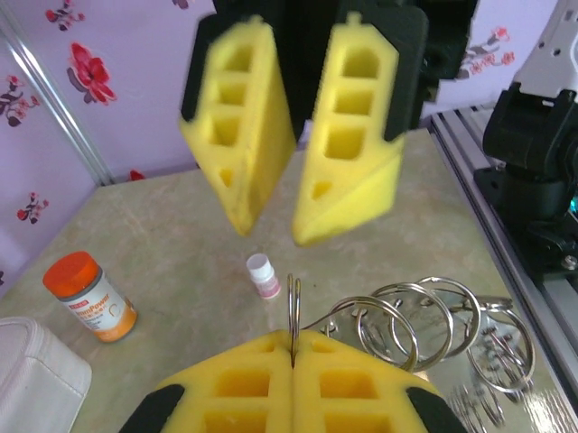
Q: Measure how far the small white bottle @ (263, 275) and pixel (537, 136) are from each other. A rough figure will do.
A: about 0.30 m
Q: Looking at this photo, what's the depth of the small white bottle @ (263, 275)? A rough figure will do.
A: about 0.40 m
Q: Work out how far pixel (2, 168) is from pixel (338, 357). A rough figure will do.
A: about 0.75 m
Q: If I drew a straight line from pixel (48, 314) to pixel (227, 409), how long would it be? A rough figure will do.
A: about 0.56 m
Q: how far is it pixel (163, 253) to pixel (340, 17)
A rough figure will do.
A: about 0.50 m
